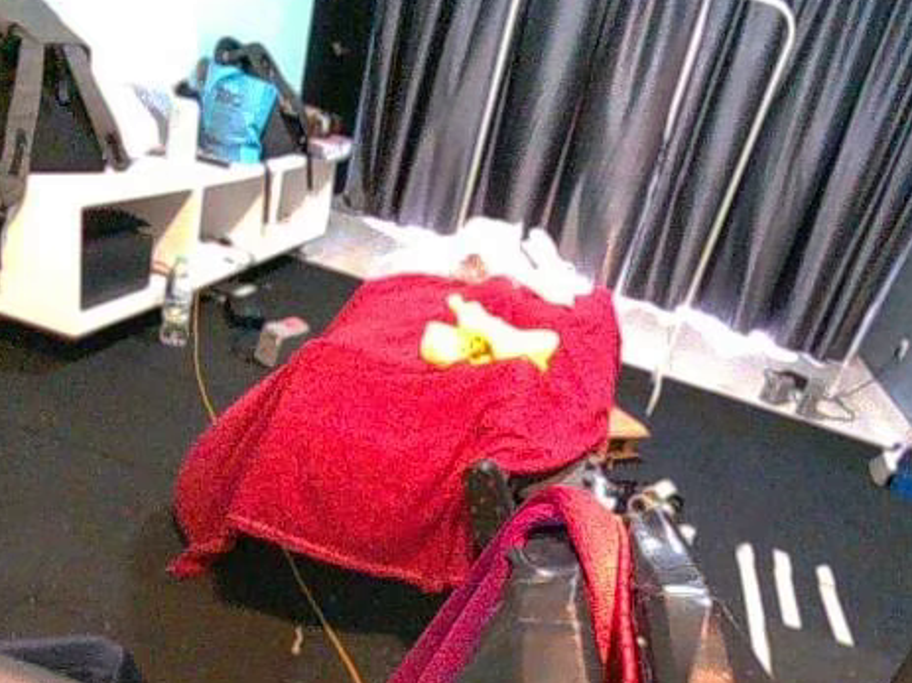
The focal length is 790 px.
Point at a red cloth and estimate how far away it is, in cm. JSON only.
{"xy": [339, 459], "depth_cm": 122.9}
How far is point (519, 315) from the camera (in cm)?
149.7
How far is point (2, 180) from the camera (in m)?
1.61
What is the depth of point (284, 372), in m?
1.29
